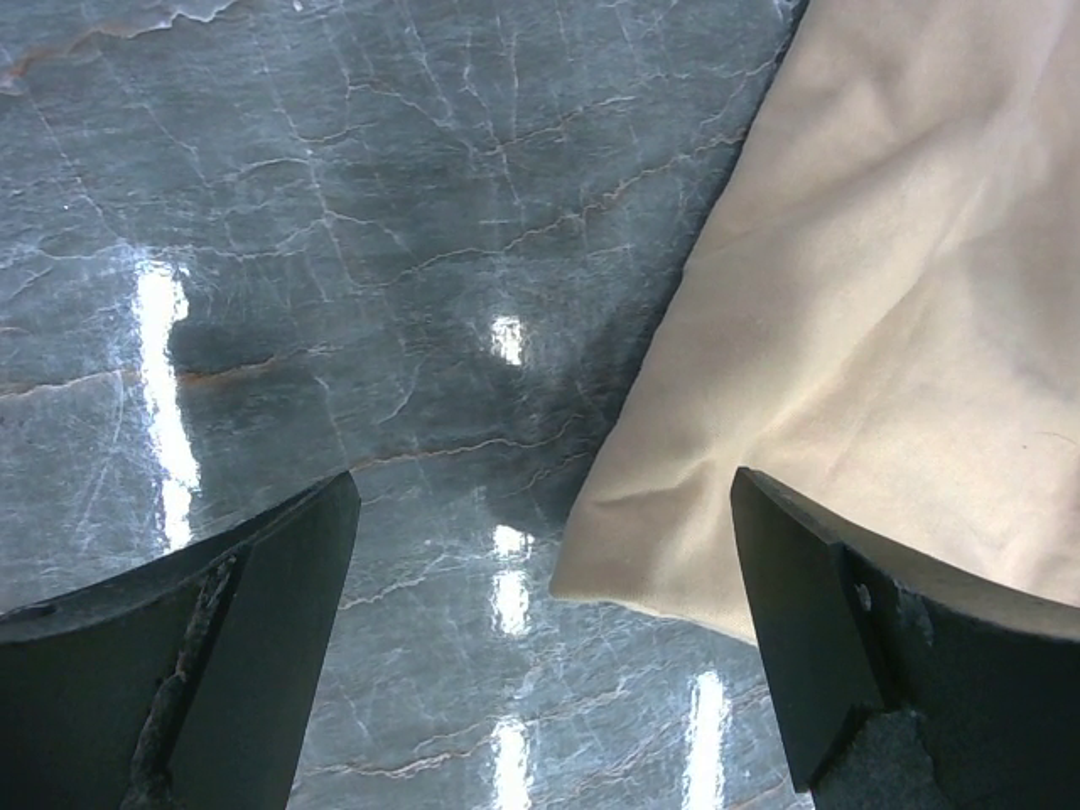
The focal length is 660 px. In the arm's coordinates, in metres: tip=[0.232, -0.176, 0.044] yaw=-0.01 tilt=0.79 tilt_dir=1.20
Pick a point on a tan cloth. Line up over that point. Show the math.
Tan cloth: at (868, 341)
Going straight down, the gripper lands at: (499, 456)
Gap right in the image: about 0.092 m
Gap up in the image: about 0.032 m
Image right, in the arm's axes = (cos(yaw), sin(yaw)) = (cos(-0.01), sin(-0.01)) = (1.000, -0.010)
Image up, in the arm's axes = (-sin(yaw), cos(yaw)) = (0.010, 1.000)
Move = gap right * image right + gap up * image up = 0.092 * (1.000, -0.010) + 0.032 * (0.010, 1.000) = (0.092, 0.031) m
Goal = tip + move = (0.232, -0.176) + (0.092, 0.031) = (0.324, -0.145) m
Distance to move = sqrt(0.092^2 + 0.031^2) = 0.097 m
Lined up before the move (within 0.02 m)? 0.097 >= 0.02, so no
